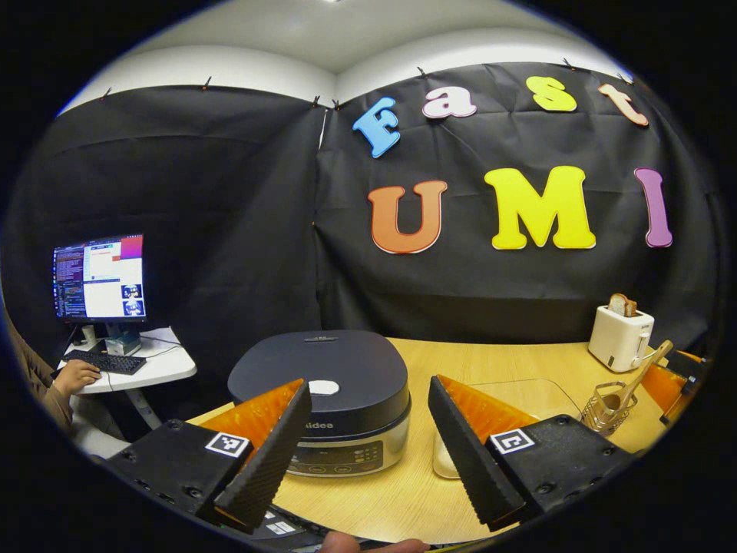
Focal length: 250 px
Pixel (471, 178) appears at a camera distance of 66 cm.
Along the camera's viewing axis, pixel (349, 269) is 95 cm out.
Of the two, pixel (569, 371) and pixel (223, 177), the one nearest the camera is pixel (569, 371).
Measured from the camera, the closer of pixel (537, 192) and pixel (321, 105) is pixel (537, 192).
